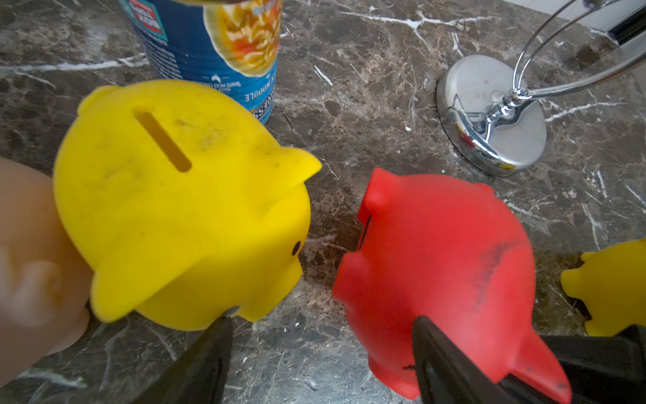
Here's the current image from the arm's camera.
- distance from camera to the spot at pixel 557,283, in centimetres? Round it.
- around 25 centimetres
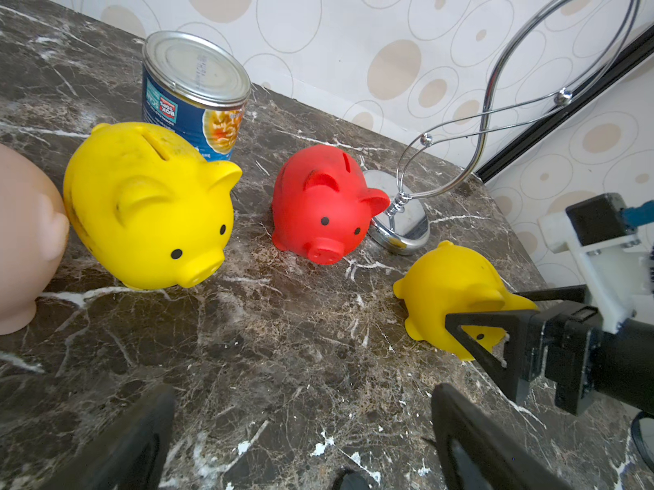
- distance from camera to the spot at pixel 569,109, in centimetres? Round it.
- around 69 centimetres
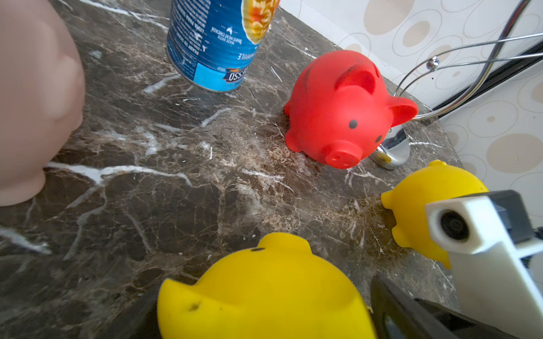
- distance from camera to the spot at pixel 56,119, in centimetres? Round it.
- around 9 centimetres
